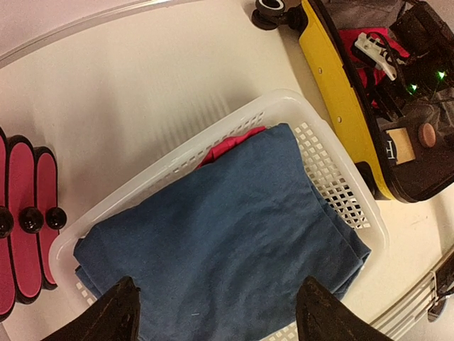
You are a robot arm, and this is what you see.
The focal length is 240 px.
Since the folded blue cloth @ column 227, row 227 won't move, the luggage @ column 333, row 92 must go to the left in the image to meet it.
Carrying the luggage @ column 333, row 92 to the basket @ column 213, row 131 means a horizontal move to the left in the frame.
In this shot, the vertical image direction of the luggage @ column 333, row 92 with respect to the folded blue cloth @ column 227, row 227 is up.
